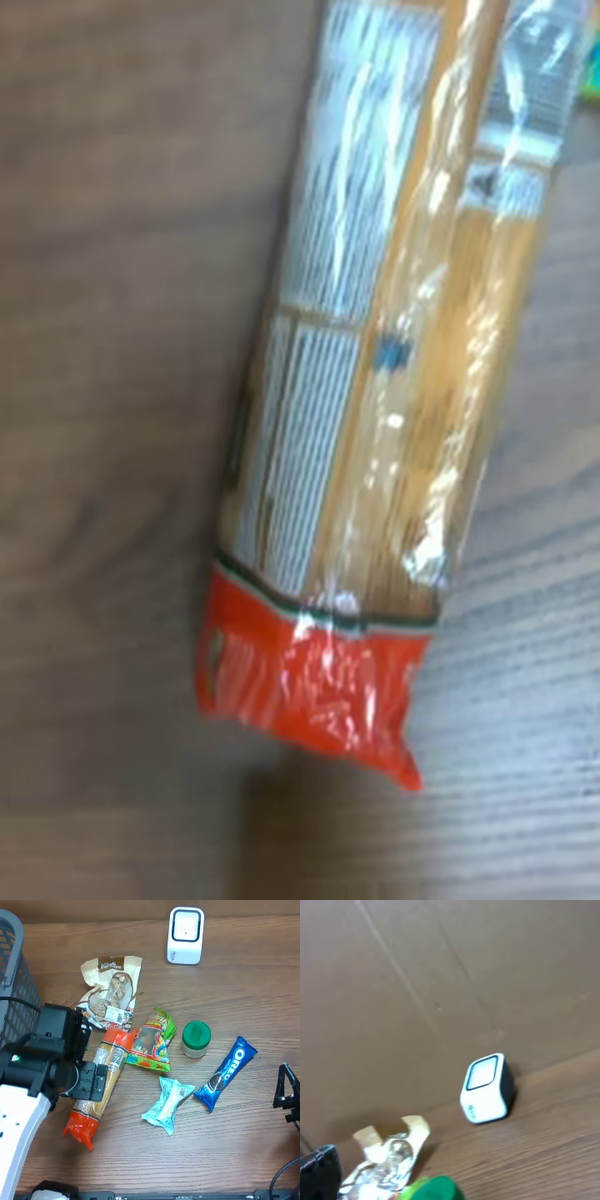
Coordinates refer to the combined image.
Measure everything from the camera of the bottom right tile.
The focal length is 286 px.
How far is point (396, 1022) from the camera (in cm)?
70.1
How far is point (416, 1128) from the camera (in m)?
0.56
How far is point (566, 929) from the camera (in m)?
0.52
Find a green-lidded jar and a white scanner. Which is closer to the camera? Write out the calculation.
Green-lidded jar: pixel (431, 1197), depth ≈ 31.1 cm
White scanner: pixel (486, 1089), depth ≈ 53.4 cm
Depths: 31.1 < 53.4
Answer: green-lidded jar
